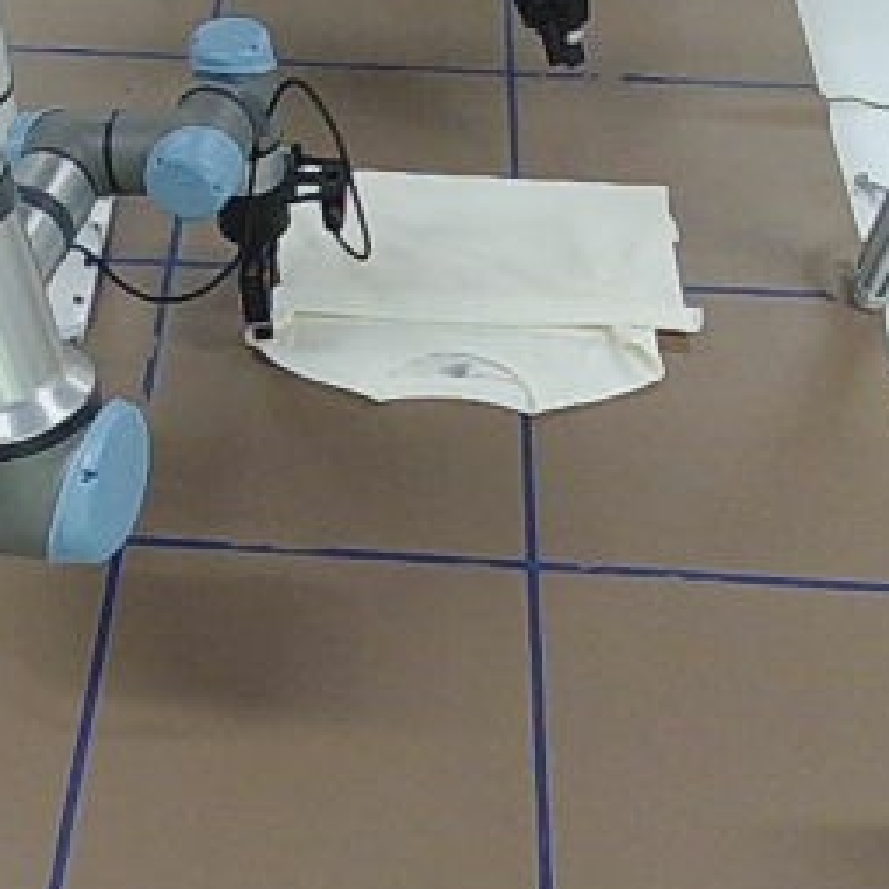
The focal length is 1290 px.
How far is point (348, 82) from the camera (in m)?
1.689
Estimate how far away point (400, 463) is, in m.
1.310
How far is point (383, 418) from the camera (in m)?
1.345
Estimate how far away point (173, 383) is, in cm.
137.3
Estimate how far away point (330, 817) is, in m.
1.089
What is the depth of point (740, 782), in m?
1.112
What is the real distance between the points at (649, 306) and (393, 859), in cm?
72.8
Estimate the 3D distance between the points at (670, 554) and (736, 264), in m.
0.441
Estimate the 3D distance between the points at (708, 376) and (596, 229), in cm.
24.8
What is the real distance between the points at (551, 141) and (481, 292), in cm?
31.1
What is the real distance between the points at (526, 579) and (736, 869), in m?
0.324
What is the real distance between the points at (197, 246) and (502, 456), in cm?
45.6
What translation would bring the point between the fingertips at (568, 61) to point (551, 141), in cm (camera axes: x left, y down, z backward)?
-1.5, 3.1, -17.4
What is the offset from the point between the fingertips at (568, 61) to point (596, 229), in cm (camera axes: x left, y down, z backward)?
-4.6, 17.1, -6.3
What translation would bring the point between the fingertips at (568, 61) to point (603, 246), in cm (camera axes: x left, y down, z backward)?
-5.2, 19.5, -5.2
